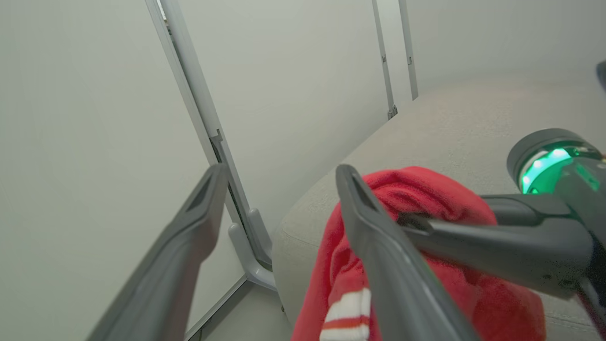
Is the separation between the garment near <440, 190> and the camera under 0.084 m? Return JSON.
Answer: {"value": false}
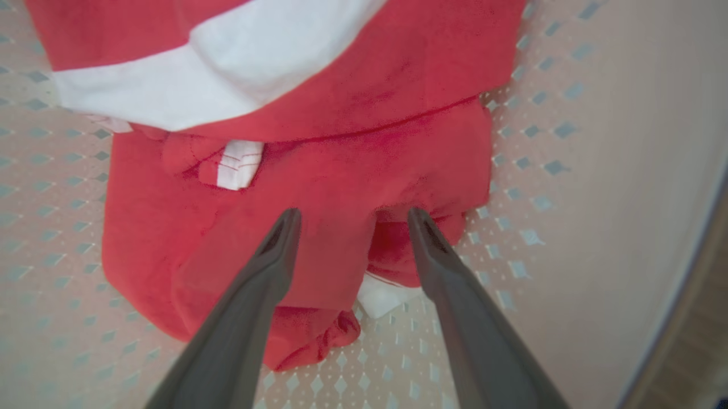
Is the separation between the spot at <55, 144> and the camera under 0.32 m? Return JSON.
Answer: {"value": true}
